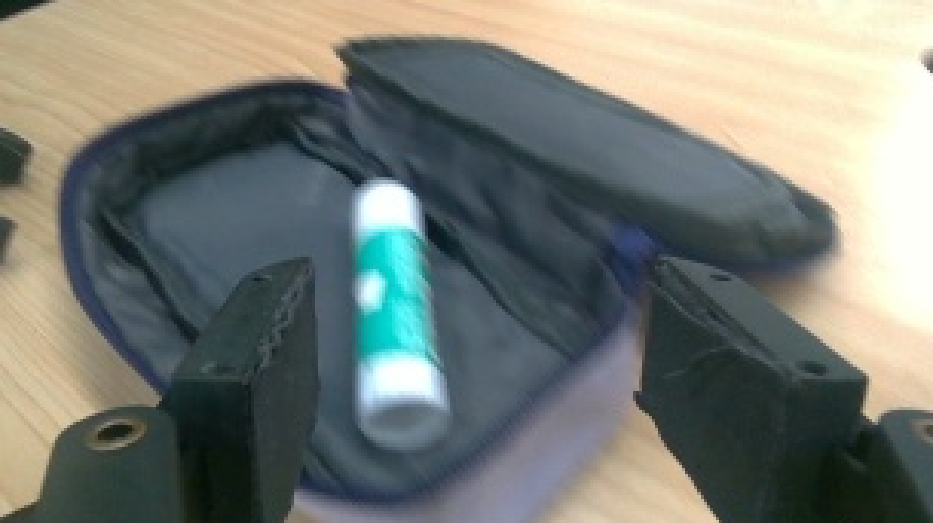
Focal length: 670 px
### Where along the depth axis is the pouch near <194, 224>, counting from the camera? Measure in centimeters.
26.9 cm.

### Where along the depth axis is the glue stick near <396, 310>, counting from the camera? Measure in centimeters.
20.2 cm.

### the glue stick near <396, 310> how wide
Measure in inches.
0.9 in.

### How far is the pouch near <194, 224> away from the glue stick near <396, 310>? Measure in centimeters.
11.3 cm.

